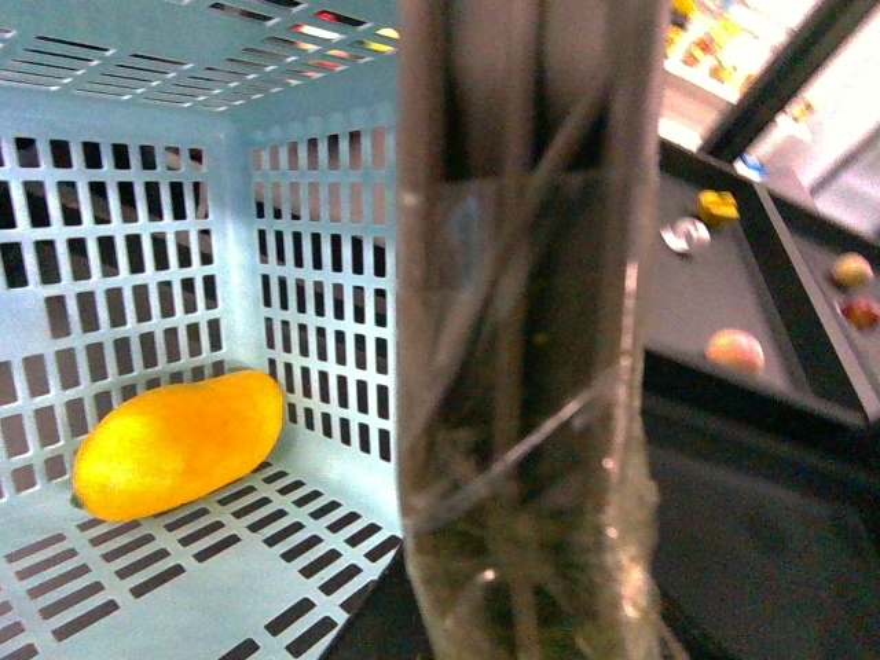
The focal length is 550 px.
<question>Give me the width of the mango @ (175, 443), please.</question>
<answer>roughly 6.3 cm</answer>
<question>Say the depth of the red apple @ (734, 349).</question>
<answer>roughly 87.7 cm</answer>
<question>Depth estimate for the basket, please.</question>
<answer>roughly 30.5 cm</answer>
